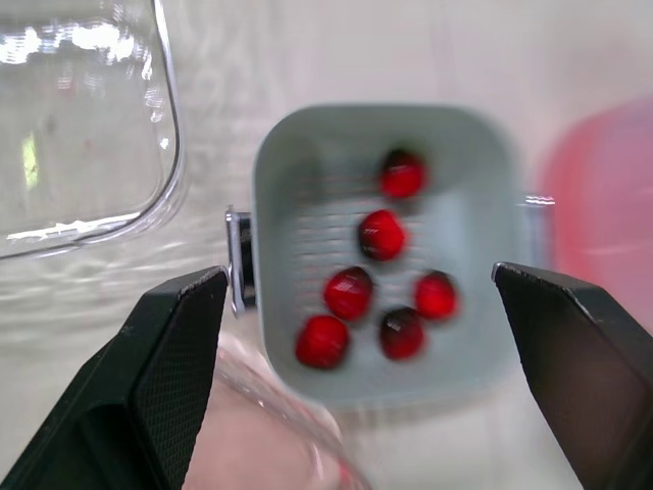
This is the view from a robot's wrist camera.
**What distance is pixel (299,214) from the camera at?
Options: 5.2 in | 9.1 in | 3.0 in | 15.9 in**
9.1 in

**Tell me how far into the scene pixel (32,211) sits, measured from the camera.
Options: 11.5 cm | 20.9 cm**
20.9 cm

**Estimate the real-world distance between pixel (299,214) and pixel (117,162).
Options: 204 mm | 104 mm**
104 mm

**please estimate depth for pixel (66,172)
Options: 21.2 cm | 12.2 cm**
21.2 cm

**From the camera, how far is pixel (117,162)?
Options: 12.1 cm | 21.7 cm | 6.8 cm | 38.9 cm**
21.7 cm

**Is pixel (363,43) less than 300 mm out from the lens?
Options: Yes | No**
Yes

